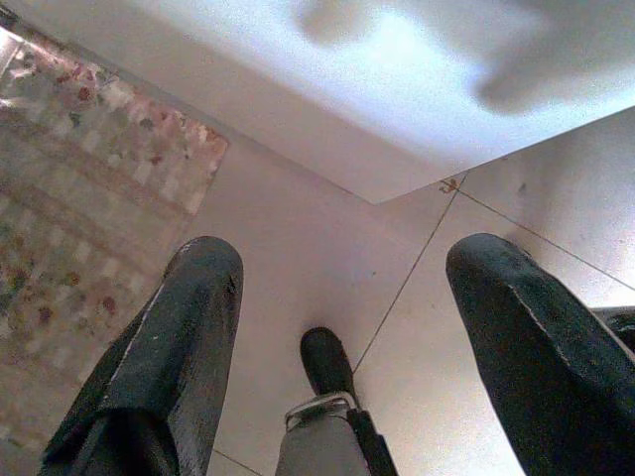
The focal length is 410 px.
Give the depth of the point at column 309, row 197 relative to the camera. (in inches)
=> 25.4
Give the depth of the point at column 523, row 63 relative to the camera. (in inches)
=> 5.9
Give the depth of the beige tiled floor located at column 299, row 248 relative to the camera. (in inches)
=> 25.5
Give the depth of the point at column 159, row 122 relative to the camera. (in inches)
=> 25.1
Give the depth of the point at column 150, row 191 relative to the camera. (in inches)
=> 25.3
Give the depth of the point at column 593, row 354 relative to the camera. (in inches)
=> 2.4
